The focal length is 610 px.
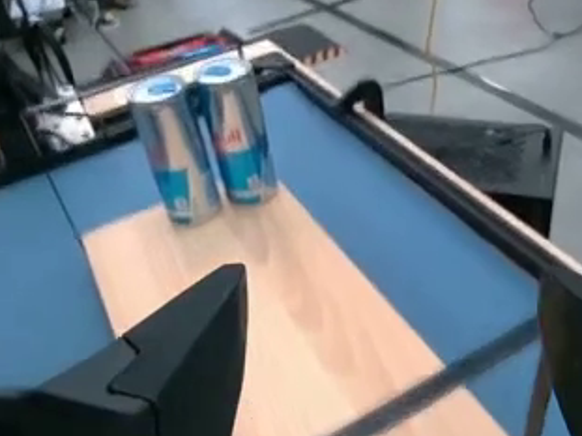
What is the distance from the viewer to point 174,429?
72 mm

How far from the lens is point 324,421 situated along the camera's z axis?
406mm

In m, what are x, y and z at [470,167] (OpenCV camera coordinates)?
(0.347, -0.097, 1.141)

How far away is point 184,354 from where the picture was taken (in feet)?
0.241

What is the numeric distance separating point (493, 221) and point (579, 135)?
1.807 metres

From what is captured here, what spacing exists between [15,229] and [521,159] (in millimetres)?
856

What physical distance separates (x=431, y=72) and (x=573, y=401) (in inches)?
109.79

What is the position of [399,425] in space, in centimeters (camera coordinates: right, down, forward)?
(7.1, 13.4, 39.3)

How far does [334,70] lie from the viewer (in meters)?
2.879

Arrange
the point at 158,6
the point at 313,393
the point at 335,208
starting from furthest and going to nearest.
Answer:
the point at 158,6
the point at 335,208
the point at 313,393

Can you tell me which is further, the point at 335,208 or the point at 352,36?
the point at 352,36

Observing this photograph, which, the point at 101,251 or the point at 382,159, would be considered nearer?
the point at 101,251

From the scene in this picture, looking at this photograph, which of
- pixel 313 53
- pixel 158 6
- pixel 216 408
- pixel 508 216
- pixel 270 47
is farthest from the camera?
pixel 158 6

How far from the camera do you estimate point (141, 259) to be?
0.569m

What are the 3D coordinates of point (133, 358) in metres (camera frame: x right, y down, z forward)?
(-0.018, 0.016, 0.072)

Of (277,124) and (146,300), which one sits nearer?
(146,300)

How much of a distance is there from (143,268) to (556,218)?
1584mm

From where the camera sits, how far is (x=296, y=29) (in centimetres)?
331.6

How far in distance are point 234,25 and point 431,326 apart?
10.547ft

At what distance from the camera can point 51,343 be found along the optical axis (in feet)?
1.861

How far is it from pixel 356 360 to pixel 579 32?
289.0 centimetres

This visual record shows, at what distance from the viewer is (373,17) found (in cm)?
330.7

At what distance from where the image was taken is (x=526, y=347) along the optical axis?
47.0cm
